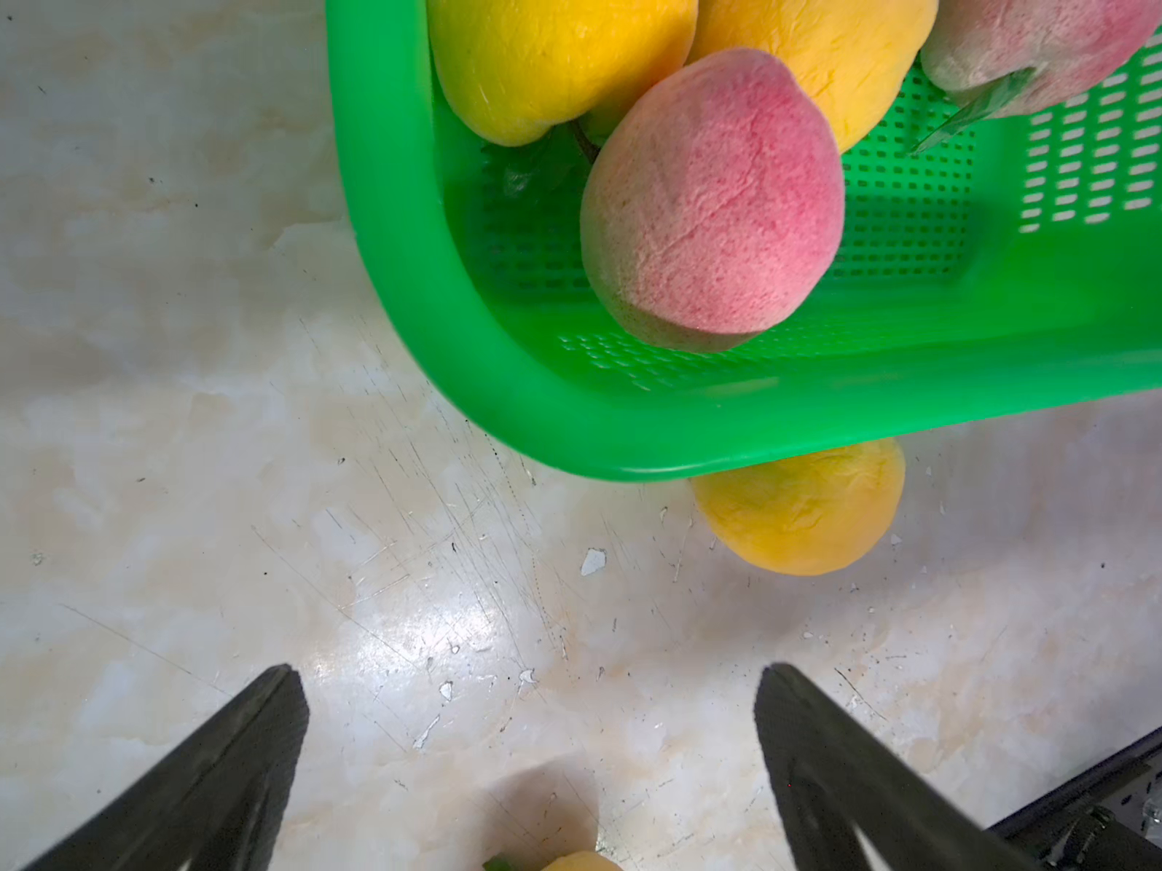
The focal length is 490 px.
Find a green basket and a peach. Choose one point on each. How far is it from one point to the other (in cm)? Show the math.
Green basket: pixel (1021, 283), depth ≈ 25.9 cm
Peach: pixel (715, 186), depth ≈ 11.4 cm
Gap across the image ≈ 22.1 cm
Depth gap = 25.9 − 11.4 = 14.5 cm
Total distance = √(gap across the image² + depth gap²) = √(22.1² + 14.5²) = 26.4 cm
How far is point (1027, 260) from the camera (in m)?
0.260
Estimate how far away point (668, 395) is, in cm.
11.8
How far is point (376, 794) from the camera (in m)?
0.200
